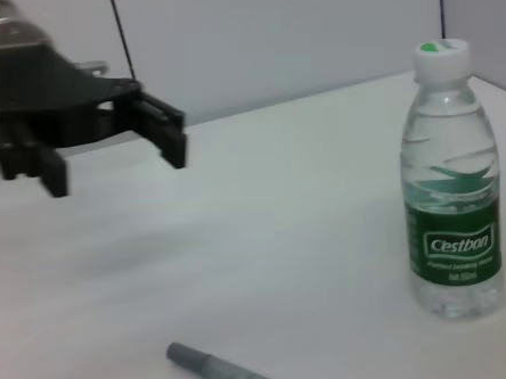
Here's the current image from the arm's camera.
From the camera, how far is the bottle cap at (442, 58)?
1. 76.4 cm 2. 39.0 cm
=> 2
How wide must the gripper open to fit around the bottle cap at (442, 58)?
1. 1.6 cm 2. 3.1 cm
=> 2
